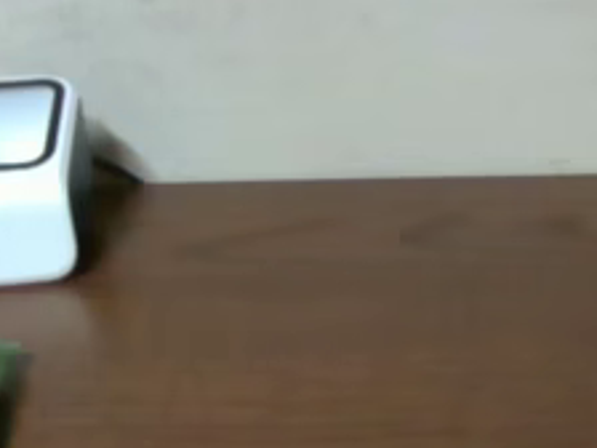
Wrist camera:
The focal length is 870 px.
Query: ok so the spot at 246,300 and the spot at 518,86, which one is further away from the camera in this shot
Result: the spot at 518,86
Query: Find the distance between the spot at 179,252 and the spot at 518,86. Roughly is fine. Spell it out.
Result: twenty-five centimetres
Query: depth of the spot at 33,230
Roughly is fine. Spell it out.
Result: fifty centimetres
Query: the depth at the spot at 38,20? Roughly is fine. Spell it out.
Result: sixty centimetres
Query: How far does the spot at 243,268 lie from the point of view of this shot? Roughly is fine. Spell it out.
Result: fifty-one centimetres
